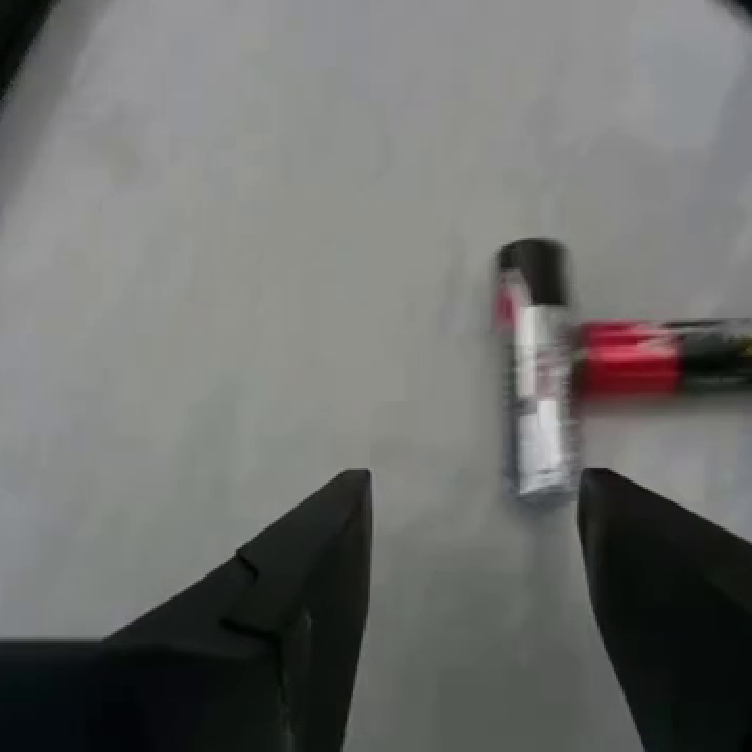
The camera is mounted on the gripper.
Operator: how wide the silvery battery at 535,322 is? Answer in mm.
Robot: 11 millimetres
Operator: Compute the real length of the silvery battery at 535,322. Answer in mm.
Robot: 47 millimetres
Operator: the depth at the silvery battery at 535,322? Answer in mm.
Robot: 119 millimetres
